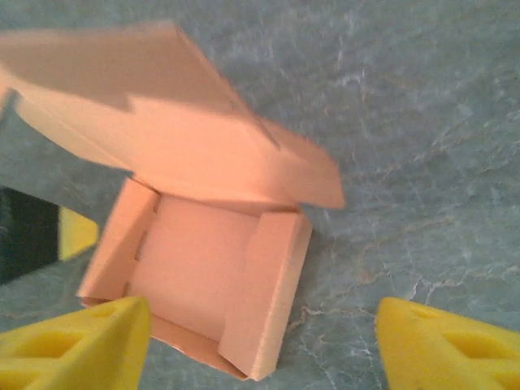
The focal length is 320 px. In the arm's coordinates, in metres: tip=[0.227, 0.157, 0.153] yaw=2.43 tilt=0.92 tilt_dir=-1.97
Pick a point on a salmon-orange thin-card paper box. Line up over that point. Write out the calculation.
Salmon-orange thin-card paper box: at (206, 236)
Spot straight below the gripper: (340, 320)
Gap right in the picture ≈ -0.102 m
Gap up in the picture ≈ 0.066 m
Picture right, in the arm's axes = (cos(yaw), sin(yaw)) = (cos(2.43), sin(2.43)) = (-0.757, 0.653)
Picture up, in the arm's axes = (-sin(yaw), cos(yaw)) = (-0.653, -0.757)
Move = gap right · picture right + gap up · picture up = -0.102 · (-0.757, 0.653) + 0.066 · (-0.653, -0.757) = (0.034, -0.117) m
Target = tip + move = (0.227, 0.157) + (0.034, -0.117) = (0.261, 0.040) m
Length of the move = √(0.034² + (-0.117)²) = 0.122 m
Lined up before moving (within 0.02 m)? 0.122 ≥ 0.02, so no
